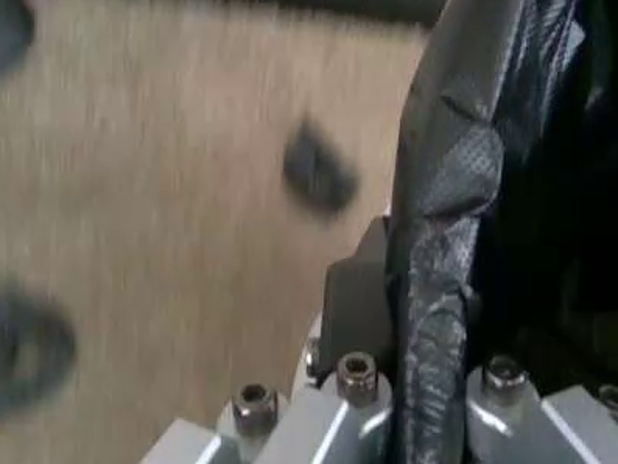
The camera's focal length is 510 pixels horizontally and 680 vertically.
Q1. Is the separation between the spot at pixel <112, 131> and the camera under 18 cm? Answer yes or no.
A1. No.

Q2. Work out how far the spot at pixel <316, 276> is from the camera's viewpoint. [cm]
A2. 40.3 cm.

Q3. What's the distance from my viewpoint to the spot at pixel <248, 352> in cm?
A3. 37.2 cm.

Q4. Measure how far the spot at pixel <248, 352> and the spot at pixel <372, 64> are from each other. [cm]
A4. 23.3 cm.

